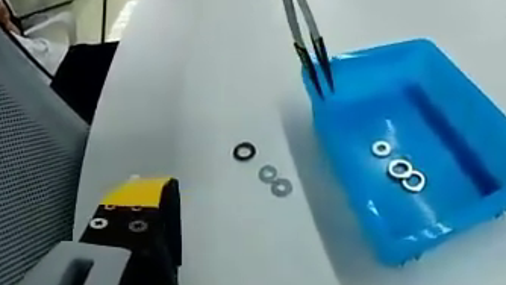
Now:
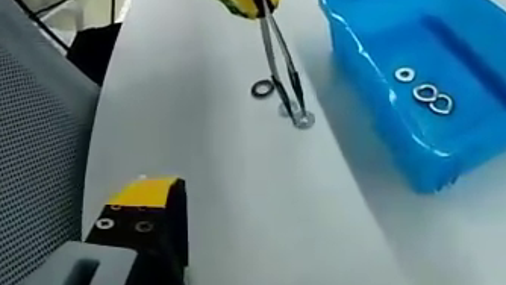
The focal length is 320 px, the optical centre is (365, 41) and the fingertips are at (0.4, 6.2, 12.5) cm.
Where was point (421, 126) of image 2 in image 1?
[393, 203]
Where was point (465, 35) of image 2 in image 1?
[444, 108]
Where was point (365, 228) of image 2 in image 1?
out of view
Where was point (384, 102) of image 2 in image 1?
[355, 187]
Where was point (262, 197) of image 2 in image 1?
[240, 259]
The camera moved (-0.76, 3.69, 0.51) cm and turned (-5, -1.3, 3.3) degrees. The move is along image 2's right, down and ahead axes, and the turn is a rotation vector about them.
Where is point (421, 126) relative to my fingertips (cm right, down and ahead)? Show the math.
Match in image 1: (393, 203)
Lens distortion: too large to triangulate
Estimated depth: about 20.8 cm
Right of the camera: about 3.8 cm
Down from the camera: about 5.7 cm
Offset = (right, down, depth) - fingertips = (3.8, 5.7, 20.8) - (0.4, 6.2, 12.5) = (3.4, -0.5, 8.3) cm
Between the fingers? no
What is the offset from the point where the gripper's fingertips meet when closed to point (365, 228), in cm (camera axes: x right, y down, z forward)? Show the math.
Match in image 1: out of view, so can't triangulate
Estimated depth: about 15.4 cm
Right of the camera: about 0.0 cm
Down from the camera: about 10.2 cm
Offset = (right, down, depth) - fingertips = (0.0, 10.2, 15.4) - (0.4, 6.2, 12.5) = (-0.4, 4.0, 2.9) cm
Between the fingers? no
